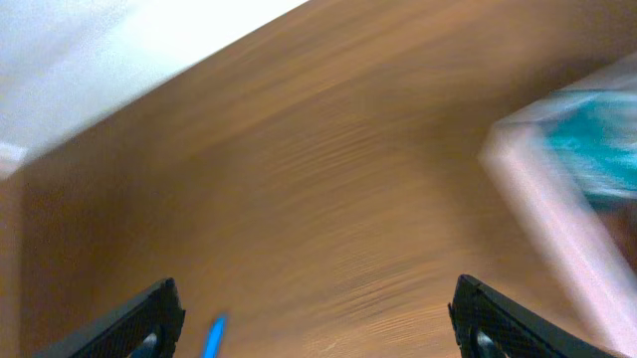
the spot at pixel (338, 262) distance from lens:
360 millimetres
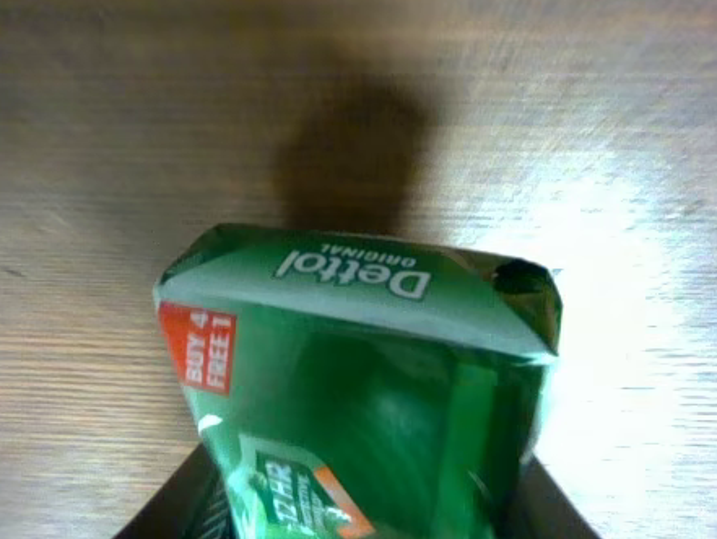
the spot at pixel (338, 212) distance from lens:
102 millimetres
